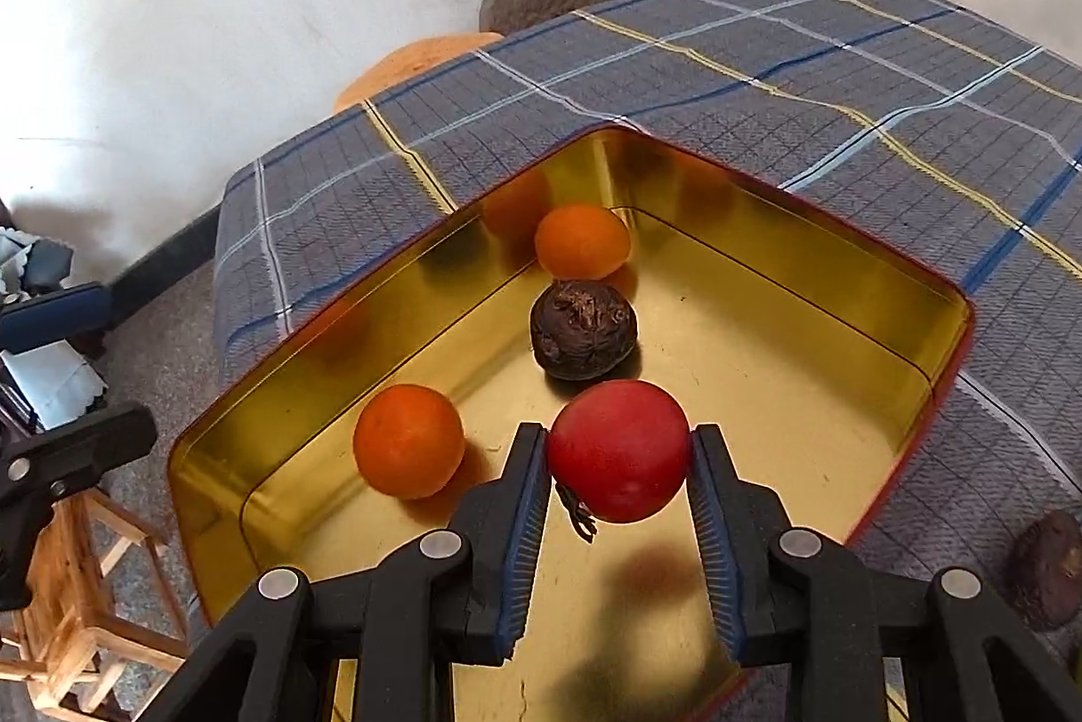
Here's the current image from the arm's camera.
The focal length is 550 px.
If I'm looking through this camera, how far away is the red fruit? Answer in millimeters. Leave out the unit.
103
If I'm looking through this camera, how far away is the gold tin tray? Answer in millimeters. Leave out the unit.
199
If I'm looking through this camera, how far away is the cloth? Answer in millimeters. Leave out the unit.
318
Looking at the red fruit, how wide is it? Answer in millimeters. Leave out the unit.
30
